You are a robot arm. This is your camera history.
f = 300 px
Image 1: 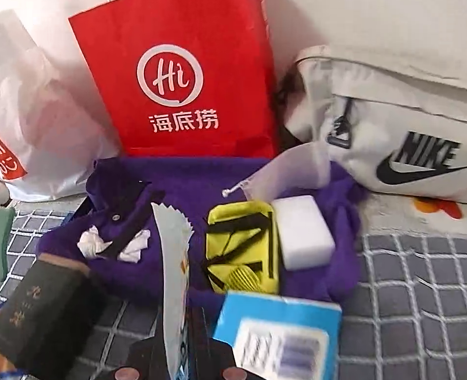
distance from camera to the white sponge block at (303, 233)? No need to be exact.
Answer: 29 cm
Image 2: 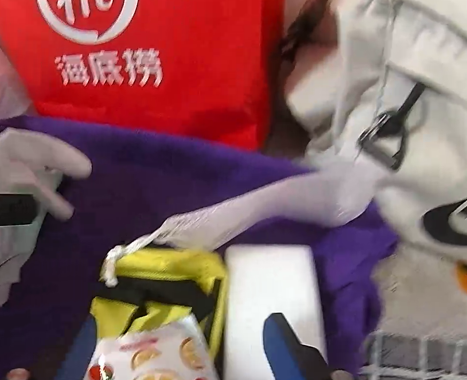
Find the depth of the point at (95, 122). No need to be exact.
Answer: 24 cm
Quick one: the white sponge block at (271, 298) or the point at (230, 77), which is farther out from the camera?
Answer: the point at (230, 77)
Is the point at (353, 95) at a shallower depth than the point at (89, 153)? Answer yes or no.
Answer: yes
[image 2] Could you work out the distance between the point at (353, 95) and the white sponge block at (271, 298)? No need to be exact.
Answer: 14 cm
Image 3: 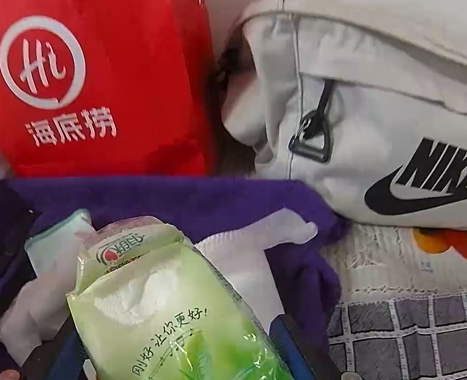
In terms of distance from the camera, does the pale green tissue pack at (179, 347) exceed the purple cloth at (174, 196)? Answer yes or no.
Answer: no
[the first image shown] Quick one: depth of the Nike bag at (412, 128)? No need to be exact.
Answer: 31 cm
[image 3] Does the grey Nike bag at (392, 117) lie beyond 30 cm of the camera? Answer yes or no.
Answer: no
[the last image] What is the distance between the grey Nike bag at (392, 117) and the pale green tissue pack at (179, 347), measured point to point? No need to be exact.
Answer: 20 cm
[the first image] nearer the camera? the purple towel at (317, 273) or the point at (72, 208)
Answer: the purple towel at (317, 273)
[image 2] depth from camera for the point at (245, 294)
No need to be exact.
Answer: 15 cm
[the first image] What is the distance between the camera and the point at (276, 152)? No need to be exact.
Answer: 41 cm
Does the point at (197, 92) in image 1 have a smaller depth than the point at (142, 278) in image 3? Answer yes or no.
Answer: no
